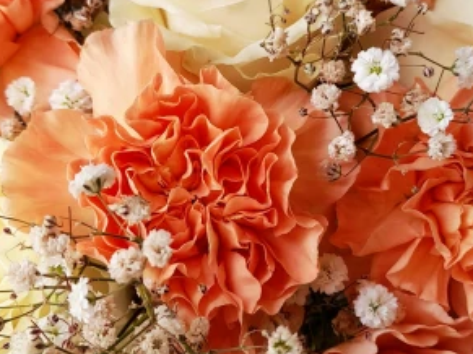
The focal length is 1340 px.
If I'm looking through this camera, how far away is the orange carnation at (186, 176), in mm? Number only. 269
Estimate how far from the lens the spot at pixel (34, 151) is. Report lengths in mm. Number only. 277
Camera distance of the spot at pixel (151, 161), in mm? Number only. 269
Give me the depth of the spot at pixel (151, 130). Report lengths in mm. Number only. 268
Estimate how far from the lens the spot at pixel (434, 116) is. Report lengths in mm. Number only. 271
How far are the orange carnation at (186, 176) and the spot at pixel (151, 130) from each other, in mm? Number only. 11
